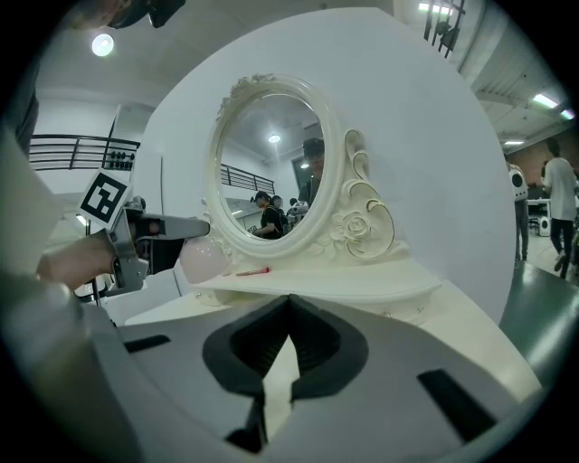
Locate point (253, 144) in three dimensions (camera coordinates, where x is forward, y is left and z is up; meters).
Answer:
(0.447, 0.134, 0.316)

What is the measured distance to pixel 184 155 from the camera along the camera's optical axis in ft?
2.073

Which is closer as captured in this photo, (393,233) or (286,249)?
(393,233)

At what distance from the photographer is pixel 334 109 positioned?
283mm

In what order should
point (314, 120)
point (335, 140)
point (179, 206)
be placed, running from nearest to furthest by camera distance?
point (335, 140) < point (314, 120) < point (179, 206)

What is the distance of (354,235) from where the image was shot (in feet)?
0.932

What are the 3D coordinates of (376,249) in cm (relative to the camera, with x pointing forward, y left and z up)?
(27.8, -19.7, -4.4)

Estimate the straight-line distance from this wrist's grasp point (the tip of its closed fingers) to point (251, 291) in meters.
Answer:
0.234

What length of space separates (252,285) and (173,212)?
2.798 ft

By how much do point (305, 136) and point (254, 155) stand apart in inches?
7.88

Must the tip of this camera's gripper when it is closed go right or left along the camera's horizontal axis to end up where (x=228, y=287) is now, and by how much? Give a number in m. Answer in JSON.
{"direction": "left", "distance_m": 0.164}

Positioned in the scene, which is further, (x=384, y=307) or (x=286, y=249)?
(x=286, y=249)

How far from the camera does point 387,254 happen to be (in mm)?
268

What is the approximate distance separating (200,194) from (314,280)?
1.952ft

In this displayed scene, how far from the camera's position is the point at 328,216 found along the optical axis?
31.6 centimetres

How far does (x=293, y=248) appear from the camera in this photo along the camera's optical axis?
0.363 meters

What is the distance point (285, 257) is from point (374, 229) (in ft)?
0.800

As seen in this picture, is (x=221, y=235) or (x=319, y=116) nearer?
(x=319, y=116)

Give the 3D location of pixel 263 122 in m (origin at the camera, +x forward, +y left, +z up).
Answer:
(0.413, 0.095, 0.387)

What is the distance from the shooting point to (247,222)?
480 millimetres

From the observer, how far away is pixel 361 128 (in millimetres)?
272

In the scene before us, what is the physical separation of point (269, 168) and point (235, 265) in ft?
1.200

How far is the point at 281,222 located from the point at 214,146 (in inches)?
17.54

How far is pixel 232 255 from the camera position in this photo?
0.485 meters

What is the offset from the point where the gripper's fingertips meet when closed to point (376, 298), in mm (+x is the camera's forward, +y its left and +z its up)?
(68, -139, -53)

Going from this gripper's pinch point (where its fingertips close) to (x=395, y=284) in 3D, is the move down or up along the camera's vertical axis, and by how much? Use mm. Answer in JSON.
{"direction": "down", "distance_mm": 38}

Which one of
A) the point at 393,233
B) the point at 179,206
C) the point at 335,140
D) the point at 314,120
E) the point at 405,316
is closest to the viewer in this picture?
the point at 405,316
